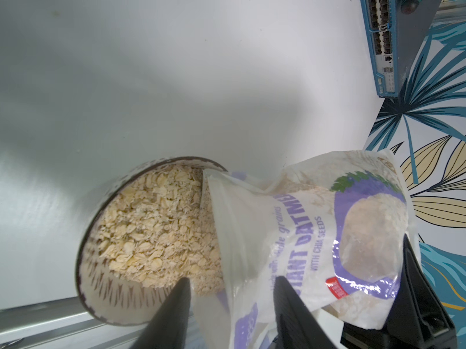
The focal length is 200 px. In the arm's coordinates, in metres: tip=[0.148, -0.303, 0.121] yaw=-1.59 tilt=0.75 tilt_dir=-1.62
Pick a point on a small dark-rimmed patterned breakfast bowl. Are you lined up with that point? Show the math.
Small dark-rimmed patterned breakfast bowl: at (122, 303)
Going straight down, the gripper lands at: (166, 215)
Error right in the image ≈ -0.042 m
Error up in the image ≈ -0.047 m
Image right, in the arm's axes = (cos(yaw), sin(yaw)) = (cos(-1.59), sin(-1.59)) = (-0.019, -1.000)
Image up, in the arm's axes = (-sin(yaw), cos(yaw)) = (1.000, -0.019)
Move = error right × image right + error up × image up = -0.042 × (-0.019, -1.000) + (-0.047) × (1.000, -0.019) = (-0.046, 0.043) m
New position = tip + move = (0.148, -0.303) + (-0.046, 0.043) = (0.102, -0.260) m
Distance to move = √((-0.046)² + 0.043²) = 0.063 m
Lined up (within 0.02 m)? 0.063 ≥ 0.02, so no
